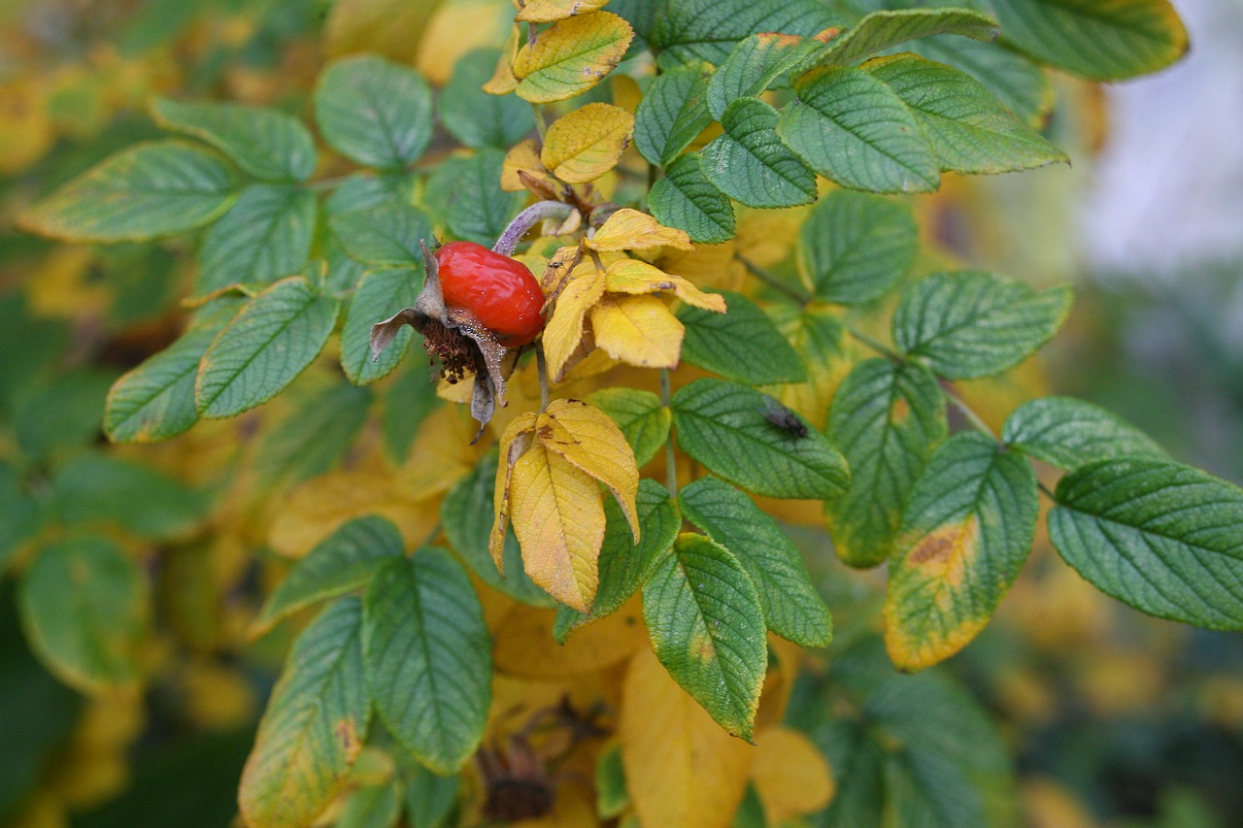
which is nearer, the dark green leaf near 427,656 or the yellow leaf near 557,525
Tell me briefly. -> The yellow leaf is closer.
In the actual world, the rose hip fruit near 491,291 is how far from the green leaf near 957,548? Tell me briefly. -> approx 8.8 cm
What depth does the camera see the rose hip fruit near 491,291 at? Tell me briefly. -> Close to 17.6 cm.
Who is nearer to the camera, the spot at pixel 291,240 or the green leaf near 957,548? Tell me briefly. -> The green leaf near 957,548, it seems.
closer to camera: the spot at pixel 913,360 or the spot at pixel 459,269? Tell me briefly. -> Closer: the spot at pixel 459,269
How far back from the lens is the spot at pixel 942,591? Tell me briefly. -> Estimated at 19.9 cm.
